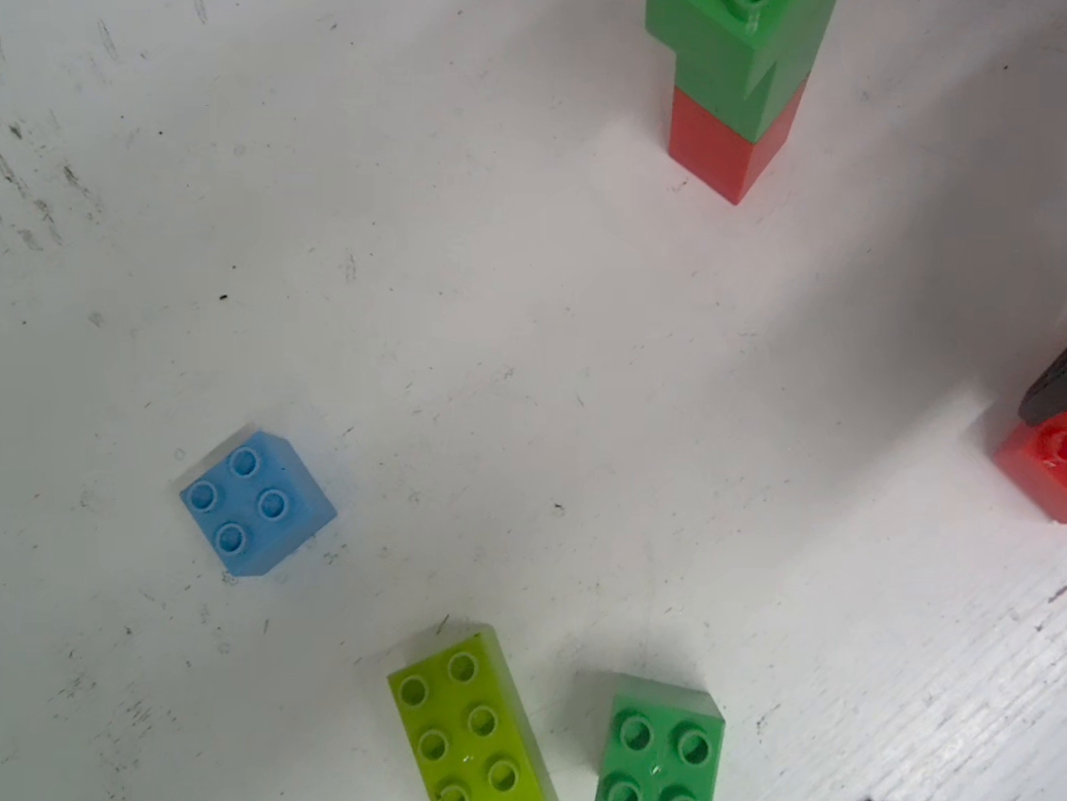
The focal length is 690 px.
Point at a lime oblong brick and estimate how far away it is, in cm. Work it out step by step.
Position in the image: (475, 757)
Edge pixels: (420, 776), (533, 733)
Apparent size = sqrt((533 - 420)**2 + (776 - 733)**2) = 121 px
Actual size ~ 3.6 cm
Distance from the camera = focal length * actual size / apparent size = 690 * 3.6 / 121 = 20.5 cm
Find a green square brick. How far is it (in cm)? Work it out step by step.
Position in the image: (660, 765)
Edge pixels: (605, 750), (717, 770)
Apparent size = sqrt((717 - 605)**2 + (770 - 750)**2) = 114 px
Actual size ~ 3.1 cm
Distance from the camera = focal length * actual size / apparent size = 690 * 3.1 / 114 = 18.8 cm
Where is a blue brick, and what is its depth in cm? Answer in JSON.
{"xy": [254, 501], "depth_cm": 22.0}
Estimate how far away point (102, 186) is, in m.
0.26
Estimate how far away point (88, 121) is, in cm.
25.9
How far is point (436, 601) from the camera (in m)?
0.23
